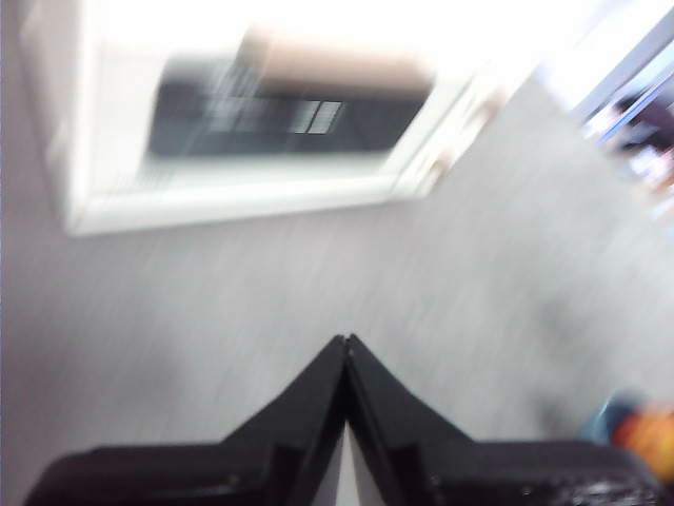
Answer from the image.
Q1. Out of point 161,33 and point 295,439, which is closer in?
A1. point 295,439

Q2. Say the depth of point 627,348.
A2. about 23.3 in

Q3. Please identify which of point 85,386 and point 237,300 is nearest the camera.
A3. point 85,386

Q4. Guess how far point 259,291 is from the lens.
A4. about 16.2 in

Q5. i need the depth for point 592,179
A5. about 32.2 in

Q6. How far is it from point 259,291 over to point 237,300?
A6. about 0.9 in

